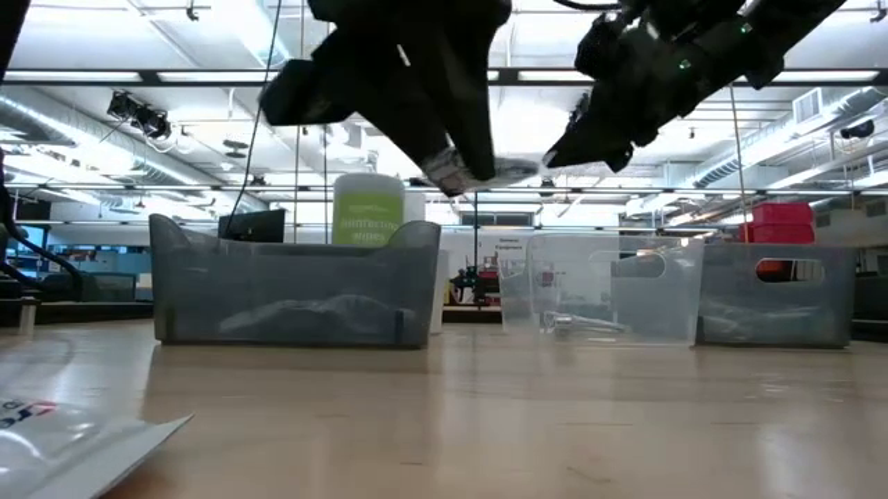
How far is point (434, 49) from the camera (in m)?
0.177
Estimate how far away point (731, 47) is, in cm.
38.3
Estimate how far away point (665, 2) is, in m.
0.403
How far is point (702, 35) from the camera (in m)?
0.391
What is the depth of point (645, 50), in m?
0.326
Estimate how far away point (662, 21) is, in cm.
41.1
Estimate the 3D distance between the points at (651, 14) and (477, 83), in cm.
31.2
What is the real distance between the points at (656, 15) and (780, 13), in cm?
9.6
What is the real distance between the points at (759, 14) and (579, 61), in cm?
15.5
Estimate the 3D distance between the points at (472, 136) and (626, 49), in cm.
20.3
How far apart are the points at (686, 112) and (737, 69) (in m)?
0.050
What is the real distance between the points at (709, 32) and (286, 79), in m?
0.362
